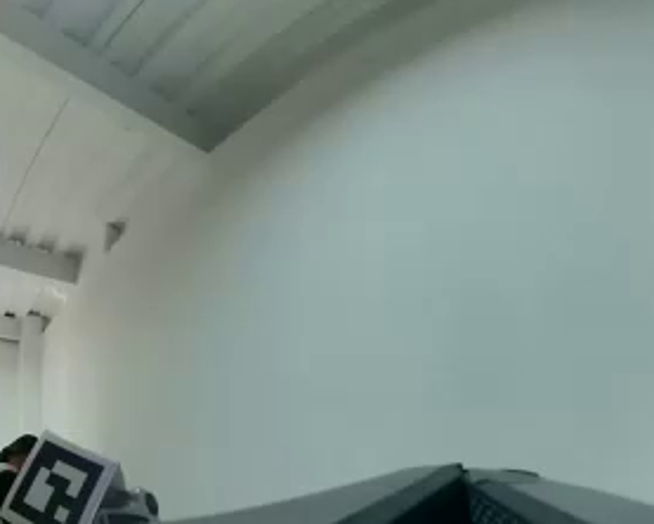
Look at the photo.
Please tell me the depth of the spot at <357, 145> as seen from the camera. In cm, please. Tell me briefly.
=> It's roughly 131.0 cm from the lens.
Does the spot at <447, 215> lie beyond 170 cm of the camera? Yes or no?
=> No.
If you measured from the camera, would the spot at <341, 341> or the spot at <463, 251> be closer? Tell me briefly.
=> The spot at <463, 251> is the nearer one.
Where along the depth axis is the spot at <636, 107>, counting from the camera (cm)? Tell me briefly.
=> Roughly 69.8 cm from the viewpoint.
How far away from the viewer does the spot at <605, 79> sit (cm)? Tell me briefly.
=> About 77.9 cm.
